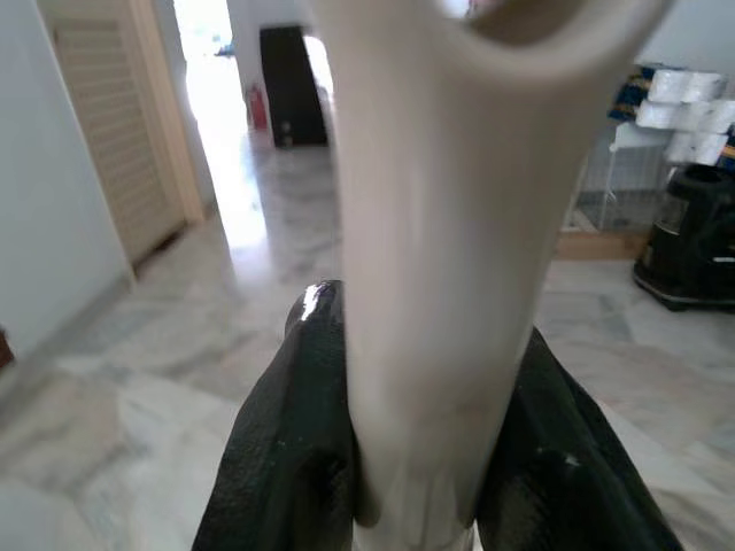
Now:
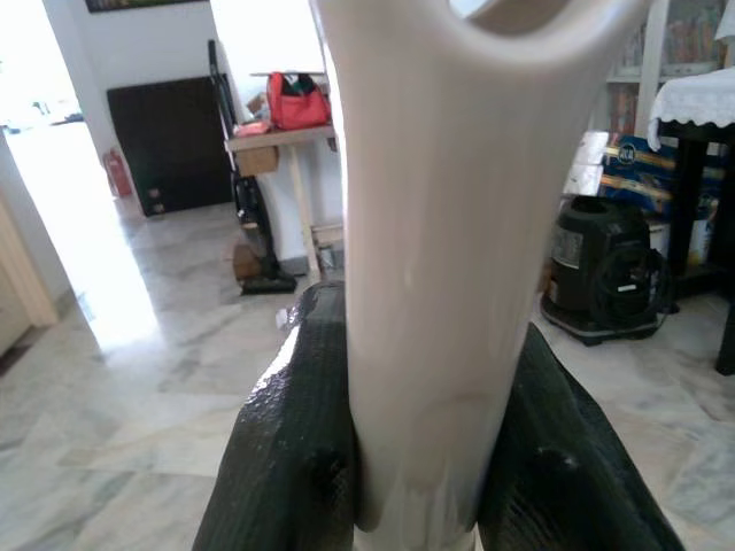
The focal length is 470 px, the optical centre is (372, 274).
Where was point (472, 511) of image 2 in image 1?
on the gripper
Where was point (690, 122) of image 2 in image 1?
out of view
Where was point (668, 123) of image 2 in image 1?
out of view
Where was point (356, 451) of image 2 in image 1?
on the gripper
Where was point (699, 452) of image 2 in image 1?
out of view
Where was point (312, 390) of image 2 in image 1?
on the gripper
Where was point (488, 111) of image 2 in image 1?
moved
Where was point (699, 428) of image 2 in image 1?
out of view
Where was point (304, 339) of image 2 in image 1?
on the gripper
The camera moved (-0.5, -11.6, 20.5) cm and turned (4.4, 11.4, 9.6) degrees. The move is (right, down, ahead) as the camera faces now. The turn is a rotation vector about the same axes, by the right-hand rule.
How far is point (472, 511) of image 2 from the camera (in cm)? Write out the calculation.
Match in image 1: it moves with the camera, so can't triangulate
Depth ≈ 6.7 cm
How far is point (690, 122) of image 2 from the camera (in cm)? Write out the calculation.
Match in image 1: out of view, so can't triangulate
Depth ≈ 124.9 cm
